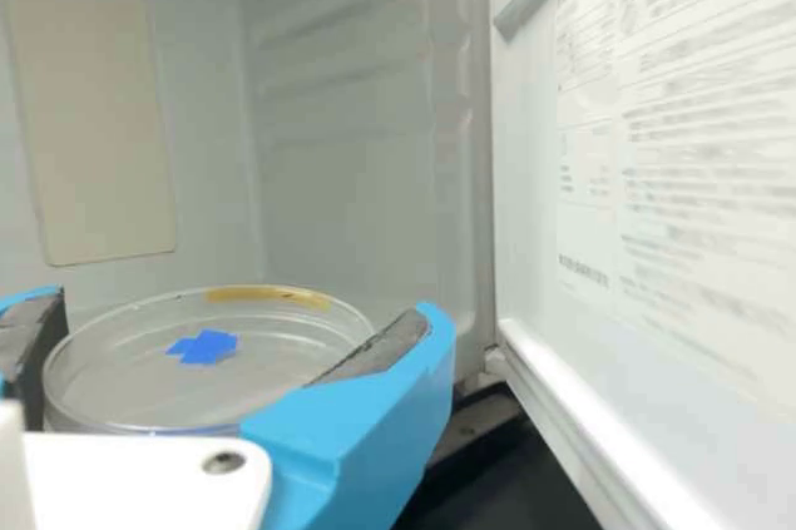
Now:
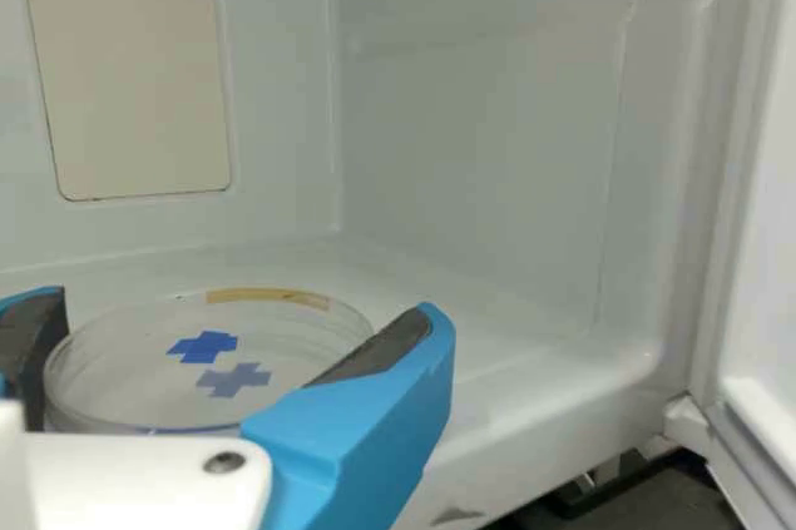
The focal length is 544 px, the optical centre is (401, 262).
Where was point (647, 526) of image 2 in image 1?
[473, 420]
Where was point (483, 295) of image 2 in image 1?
[373, 305]
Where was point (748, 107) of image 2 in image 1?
[491, 177]
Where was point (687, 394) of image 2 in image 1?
[496, 345]
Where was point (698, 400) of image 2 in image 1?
[500, 346]
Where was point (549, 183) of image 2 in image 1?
[405, 226]
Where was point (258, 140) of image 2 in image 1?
[197, 212]
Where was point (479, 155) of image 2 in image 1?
[361, 212]
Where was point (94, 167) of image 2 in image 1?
[72, 240]
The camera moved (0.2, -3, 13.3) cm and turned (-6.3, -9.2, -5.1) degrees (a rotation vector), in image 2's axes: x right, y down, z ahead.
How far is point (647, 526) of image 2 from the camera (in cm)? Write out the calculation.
In image 1: (473, 420)
Lens distortion: small
Without the rotation = (473, 420) rotated by (6.3, 9.2, 5.1) degrees = (549, 371)
Shift in y = 371 - 526 = -155 px
Pixels from centre = 371 - 262 = 109 px
Depth = (focal length × move down - pixels from centre × move ahead) / shift = (544 × (-3) - 109 × 13.3) / (-155) = (-1632 - 1449.7) / (-155) = -3081.7 / (-155) = 19.9 cm
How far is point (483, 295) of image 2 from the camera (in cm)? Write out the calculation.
In image 1: (373, 305)
Lens distortion: small
Without the rotation = (373, 305) rotated by (6.3, 9.2, 5.1) degrees = (459, 246)
Shift in y = 246 - 295 = -49 px
Pixels from centre = 246 - 262 = -16 px
Depth = (focal length × move down - pixels from centre × move ahead) / shift = (544 × (-3) - (-16) × 13.3) / (-49) = (-1632 - (-212.8)) / (-49) = -1419.2 / (-49) = 29.0 cm
